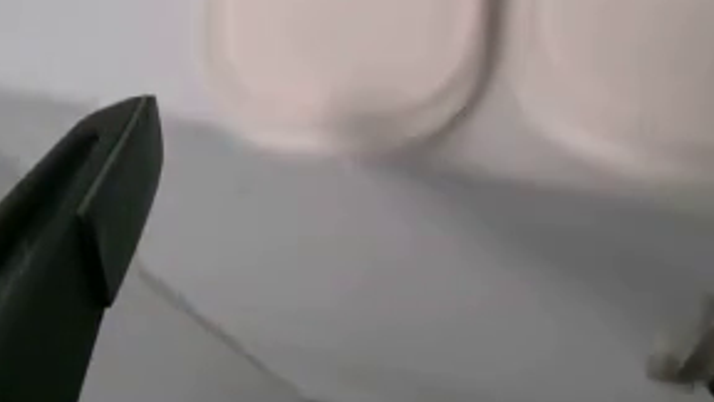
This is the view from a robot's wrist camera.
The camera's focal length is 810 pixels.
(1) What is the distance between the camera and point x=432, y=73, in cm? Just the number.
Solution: 21.7
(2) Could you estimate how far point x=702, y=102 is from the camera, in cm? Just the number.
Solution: 20.4
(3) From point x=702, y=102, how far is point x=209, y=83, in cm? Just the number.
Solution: 13.2
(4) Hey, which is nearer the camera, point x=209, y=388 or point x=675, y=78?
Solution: point x=675, y=78
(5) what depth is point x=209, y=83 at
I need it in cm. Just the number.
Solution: 22.7
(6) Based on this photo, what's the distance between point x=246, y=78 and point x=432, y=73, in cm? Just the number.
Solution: 5.1
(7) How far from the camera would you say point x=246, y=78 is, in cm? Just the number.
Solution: 22.6
